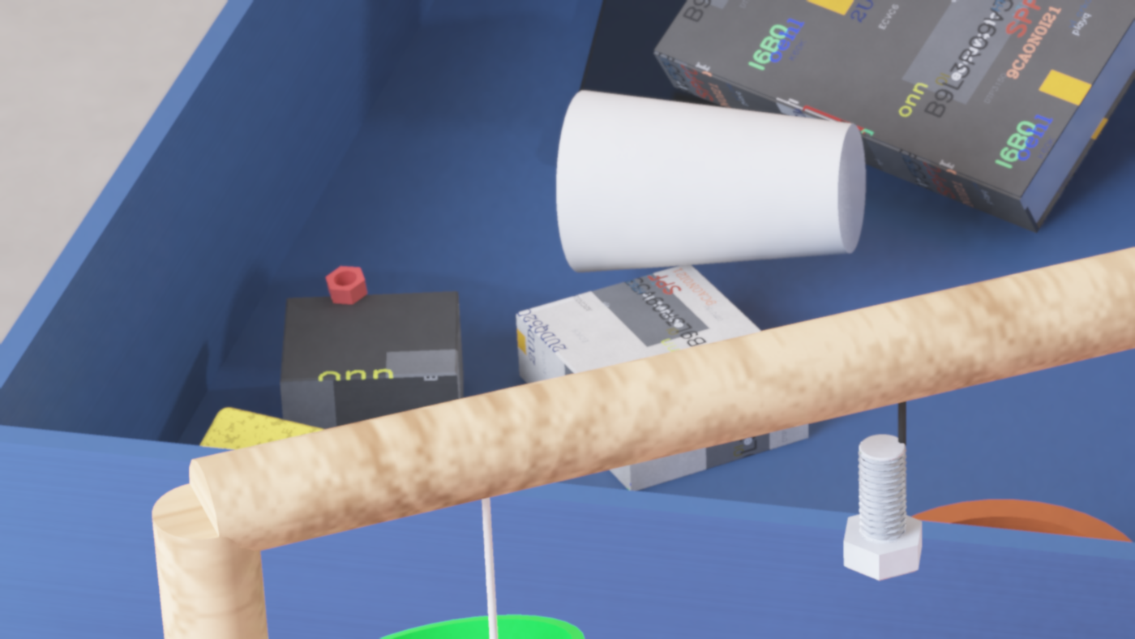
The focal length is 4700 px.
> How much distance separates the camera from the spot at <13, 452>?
about 1.48 m
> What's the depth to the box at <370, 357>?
about 1.67 m
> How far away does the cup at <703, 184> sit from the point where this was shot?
about 1.70 m
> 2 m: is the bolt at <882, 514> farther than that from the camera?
no
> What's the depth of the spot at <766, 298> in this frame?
about 1.77 m
